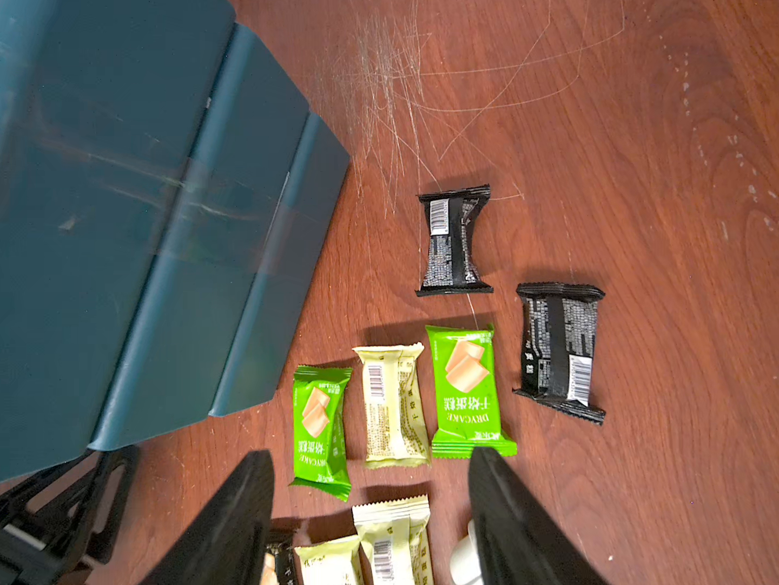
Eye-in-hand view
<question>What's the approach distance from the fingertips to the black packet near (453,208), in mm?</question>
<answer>183 millimeters</answer>
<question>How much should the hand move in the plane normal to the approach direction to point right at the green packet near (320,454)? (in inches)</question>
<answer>left: 1.7 inches, then down: 5.5 inches</answer>
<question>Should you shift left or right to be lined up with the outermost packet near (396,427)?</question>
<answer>right</answer>
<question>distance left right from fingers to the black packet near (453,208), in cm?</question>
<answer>right: 5.1 centimeters</answer>
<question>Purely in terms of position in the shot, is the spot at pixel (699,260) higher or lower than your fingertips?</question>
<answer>higher</answer>
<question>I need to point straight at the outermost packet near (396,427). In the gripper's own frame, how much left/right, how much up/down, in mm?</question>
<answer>right: 11 millimeters, then down: 109 millimeters</answer>
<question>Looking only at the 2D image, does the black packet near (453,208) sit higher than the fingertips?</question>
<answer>yes</answer>
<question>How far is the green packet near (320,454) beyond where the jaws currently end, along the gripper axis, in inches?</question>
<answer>4.5 inches</answer>
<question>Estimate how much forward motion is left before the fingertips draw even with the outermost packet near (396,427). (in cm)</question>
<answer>11.0 centimeters</answer>
